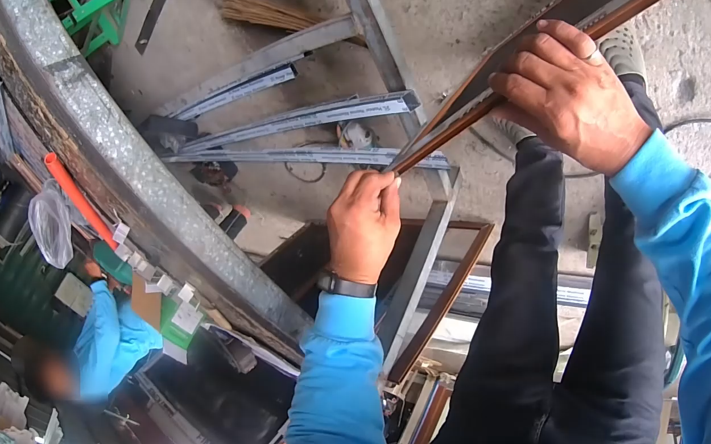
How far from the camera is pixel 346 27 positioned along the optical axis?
71.1 centimetres

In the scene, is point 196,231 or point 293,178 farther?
point 293,178

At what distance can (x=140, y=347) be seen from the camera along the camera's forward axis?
1431 mm

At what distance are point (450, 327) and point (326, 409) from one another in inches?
62.08

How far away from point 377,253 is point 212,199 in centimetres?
197.2

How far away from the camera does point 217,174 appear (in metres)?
1.702

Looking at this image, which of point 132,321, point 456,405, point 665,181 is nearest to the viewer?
point 665,181

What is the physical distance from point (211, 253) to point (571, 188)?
1019 millimetres

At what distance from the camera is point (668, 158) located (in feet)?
0.639

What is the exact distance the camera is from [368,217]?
38.3cm

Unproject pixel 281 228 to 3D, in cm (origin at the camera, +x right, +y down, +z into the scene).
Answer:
(-46.3, 4.2, 217.0)

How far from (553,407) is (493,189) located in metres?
0.822

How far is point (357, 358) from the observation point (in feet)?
1.274

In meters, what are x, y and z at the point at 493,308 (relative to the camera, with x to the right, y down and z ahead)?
(0.240, 0.151, 0.564)

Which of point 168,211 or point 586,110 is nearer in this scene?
point 586,110

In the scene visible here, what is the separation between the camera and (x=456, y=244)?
1430mm

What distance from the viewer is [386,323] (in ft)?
2.701

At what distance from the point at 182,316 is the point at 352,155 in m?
0.641

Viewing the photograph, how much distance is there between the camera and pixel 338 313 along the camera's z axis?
396 millimetres

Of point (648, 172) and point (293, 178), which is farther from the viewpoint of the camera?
point (293, 178)

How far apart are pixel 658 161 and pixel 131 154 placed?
0.492 m

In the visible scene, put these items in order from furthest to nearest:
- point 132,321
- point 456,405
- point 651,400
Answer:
point 132,321
point 456,405
point 651,400

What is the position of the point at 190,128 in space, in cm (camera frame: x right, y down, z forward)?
(-81.4, -45.8, 154.4)
